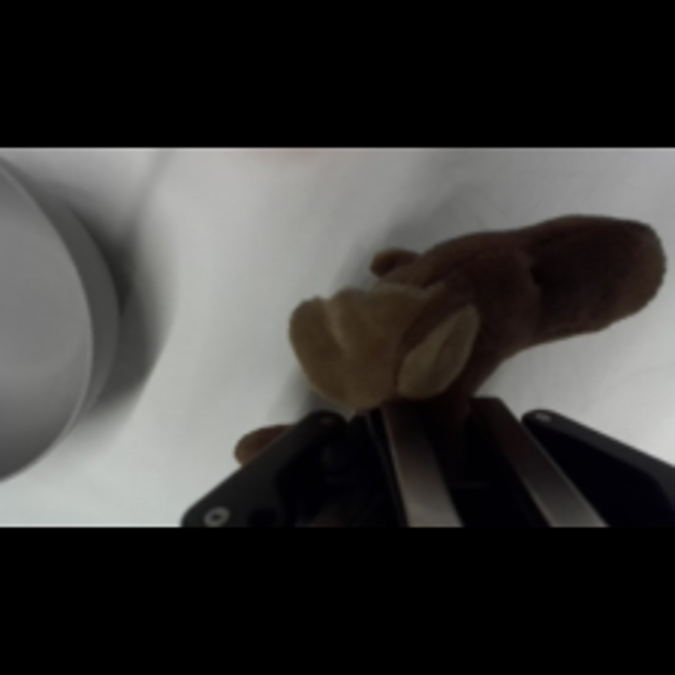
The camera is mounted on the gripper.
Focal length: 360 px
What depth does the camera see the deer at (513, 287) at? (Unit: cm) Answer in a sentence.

The camera is separated from the deer at (513, 287) by 11.7 cm.

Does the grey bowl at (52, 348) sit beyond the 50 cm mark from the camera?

Nope.

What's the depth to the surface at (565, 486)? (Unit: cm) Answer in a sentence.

Seen from the camera, the surface at (565, 486) lies at a depth of 7.7 cm.

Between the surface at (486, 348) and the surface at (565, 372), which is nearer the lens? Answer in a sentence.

In this photo, of the surface at (565, 372) and the surface at (486, 348), the one closer to the camera is the surface at (486, 348).

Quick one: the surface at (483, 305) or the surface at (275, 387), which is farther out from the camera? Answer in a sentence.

When the surface at (275, 387) and the surface at (483, 305) are compared by camera distance, the farther is the surface at (275, 387).

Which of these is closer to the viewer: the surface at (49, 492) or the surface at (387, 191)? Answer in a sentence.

Of the surface at (49, 492) and the surface at (387, 191), the shallower in depth is the surface at (387, 191).

